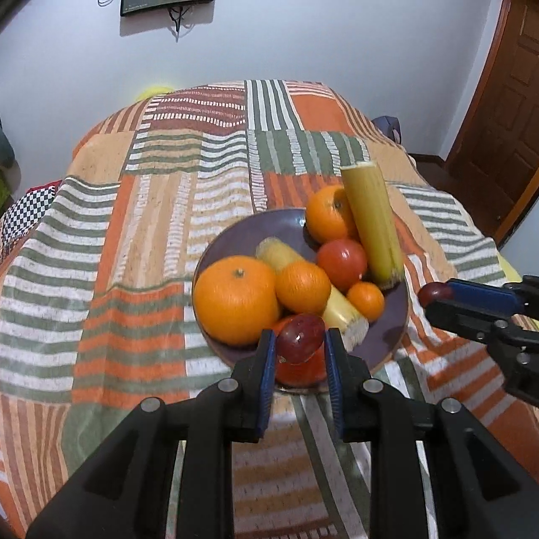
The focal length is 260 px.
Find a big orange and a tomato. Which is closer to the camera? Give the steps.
Big orange: pixel (236, 300), depth ≈ 16.3 cm
Tomato: pixel (342, 262), depth ≈ 21.3 cm
Depths: 16.3 < 21.3
Closer: big orange
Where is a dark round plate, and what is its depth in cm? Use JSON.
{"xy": [394, 319], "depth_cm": 21.2}
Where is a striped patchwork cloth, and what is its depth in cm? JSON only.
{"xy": [133, 252], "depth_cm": 23.1}
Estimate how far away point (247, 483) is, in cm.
12.4
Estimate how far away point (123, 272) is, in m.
0.210
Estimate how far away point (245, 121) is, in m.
0.407
